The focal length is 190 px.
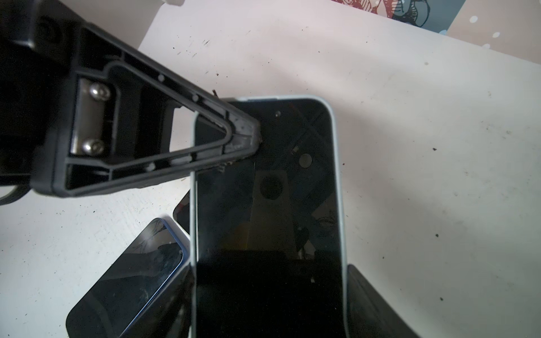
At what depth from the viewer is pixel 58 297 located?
0.240 metres

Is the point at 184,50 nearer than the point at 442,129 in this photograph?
No

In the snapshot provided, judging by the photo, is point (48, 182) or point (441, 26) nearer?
point (48, 182)

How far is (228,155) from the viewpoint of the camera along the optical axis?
86 mm

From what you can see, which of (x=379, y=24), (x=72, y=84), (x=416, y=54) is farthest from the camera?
(x=379, y=24)

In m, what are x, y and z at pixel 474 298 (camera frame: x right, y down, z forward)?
(0.185, 0.112, 0.171)

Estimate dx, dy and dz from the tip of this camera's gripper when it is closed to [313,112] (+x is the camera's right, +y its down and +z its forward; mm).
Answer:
(23, -76, 2)

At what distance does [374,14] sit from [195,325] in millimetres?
464

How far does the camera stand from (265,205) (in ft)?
0.300

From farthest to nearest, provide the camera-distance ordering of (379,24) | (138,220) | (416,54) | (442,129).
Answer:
(379,24), (416,54), (138,220), (442,129)

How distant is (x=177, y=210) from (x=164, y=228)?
0.024 m

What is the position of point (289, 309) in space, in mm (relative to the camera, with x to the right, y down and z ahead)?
(9, 59, 83)

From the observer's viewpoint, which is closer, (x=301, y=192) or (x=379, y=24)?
(x=301, y=192)

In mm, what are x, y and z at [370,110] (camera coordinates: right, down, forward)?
(141, -72, 264)

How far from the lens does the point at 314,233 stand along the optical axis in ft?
0.292

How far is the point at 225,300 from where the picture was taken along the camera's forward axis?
0.085 m

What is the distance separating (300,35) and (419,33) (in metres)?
0.190

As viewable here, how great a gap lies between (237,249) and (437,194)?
9.20 inches

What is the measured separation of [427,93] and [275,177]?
28.7 cm

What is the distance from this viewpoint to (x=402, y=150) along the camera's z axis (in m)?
0.235

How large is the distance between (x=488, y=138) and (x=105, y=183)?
35.7 cm

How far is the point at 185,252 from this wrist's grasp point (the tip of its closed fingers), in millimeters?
171

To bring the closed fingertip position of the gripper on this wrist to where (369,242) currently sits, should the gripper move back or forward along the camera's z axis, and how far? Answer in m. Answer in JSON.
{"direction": "forward", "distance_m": 0.108}

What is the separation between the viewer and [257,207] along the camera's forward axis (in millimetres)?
91

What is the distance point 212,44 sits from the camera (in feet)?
1.268

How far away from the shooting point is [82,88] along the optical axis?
7.4 centimetres

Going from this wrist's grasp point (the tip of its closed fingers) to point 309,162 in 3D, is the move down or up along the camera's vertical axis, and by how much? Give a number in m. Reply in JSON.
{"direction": "up", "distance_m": 0.052}
